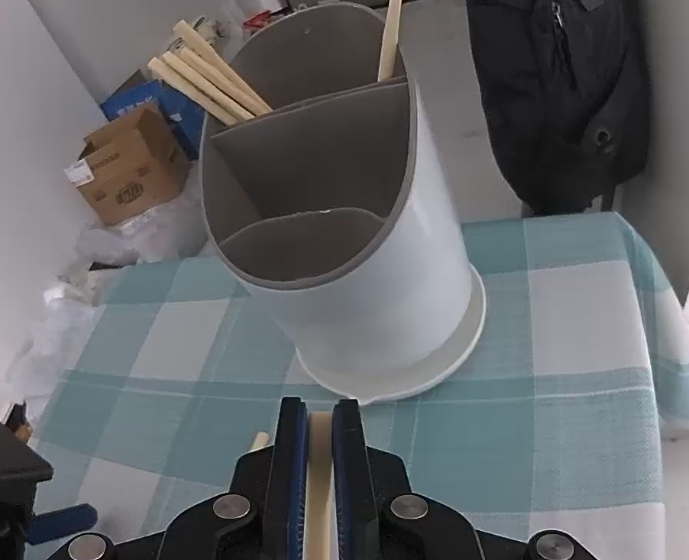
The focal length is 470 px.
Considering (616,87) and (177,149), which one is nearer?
(616,87)

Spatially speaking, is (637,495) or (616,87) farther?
(616,87)

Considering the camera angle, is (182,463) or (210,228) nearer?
(210,228)

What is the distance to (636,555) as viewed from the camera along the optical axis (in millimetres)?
147

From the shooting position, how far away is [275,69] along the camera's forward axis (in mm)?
223

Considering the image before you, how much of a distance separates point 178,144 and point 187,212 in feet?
0.74

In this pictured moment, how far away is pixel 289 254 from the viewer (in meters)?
0.21

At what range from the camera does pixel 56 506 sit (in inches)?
10.54

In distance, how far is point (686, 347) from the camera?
1.030 ft

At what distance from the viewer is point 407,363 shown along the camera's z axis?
0.23 meters

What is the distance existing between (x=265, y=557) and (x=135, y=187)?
1.21 meters

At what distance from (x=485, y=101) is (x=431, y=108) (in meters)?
0.89

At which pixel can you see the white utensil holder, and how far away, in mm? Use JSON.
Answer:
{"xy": [370, 288], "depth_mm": 186}

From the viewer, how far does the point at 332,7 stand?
19.4cm

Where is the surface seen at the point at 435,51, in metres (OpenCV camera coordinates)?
(0.332, -0.822, 1.539)

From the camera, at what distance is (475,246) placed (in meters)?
0.30

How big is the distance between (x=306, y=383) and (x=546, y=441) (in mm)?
143

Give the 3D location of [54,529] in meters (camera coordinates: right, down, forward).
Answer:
(-0.171, 0.148, 0.212)
